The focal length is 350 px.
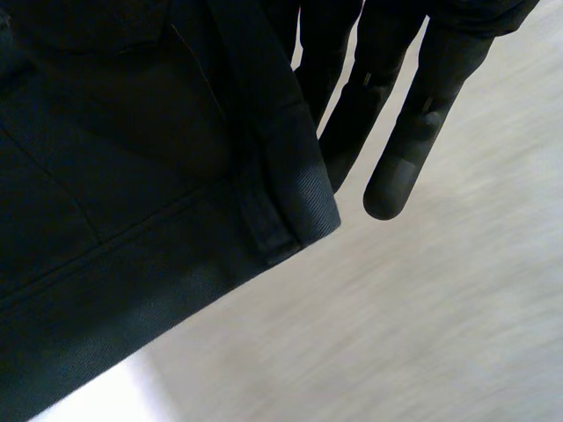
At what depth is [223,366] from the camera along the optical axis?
1.794ft

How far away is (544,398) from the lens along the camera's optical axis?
47.9 cm

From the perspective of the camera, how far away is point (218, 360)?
548mm

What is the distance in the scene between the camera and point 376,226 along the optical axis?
513mm

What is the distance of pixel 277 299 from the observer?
543 millimetres

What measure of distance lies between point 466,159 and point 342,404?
0.407 metres

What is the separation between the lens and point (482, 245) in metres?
0.490

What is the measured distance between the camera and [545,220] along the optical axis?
0.474 meters

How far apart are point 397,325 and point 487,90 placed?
1.181 ft

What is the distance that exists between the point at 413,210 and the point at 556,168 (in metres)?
0.195

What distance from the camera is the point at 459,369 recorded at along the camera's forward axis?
0.499m

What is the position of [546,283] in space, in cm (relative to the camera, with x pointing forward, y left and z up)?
(47.7, -37.3, -10.5)

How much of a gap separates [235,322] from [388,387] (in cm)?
25.1

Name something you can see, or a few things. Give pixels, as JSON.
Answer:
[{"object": "garment", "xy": [133, 175]}]

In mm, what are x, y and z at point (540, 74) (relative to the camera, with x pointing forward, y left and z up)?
(468, -357, 183)
